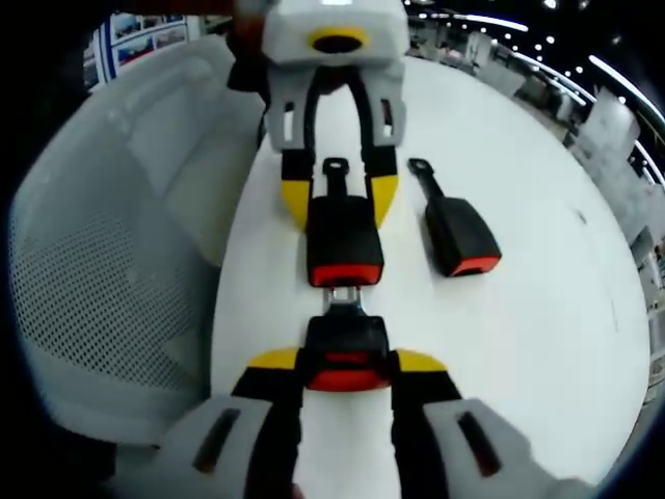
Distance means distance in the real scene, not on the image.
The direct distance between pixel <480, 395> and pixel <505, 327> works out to 62 mm.
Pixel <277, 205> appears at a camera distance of 198 mm.
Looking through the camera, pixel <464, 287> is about 159 mm away.
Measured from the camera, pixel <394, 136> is 132 mm away.
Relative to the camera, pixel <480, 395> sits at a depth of 113 mm.
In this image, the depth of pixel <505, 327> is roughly 140 mm.
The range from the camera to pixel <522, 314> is 145 mm.
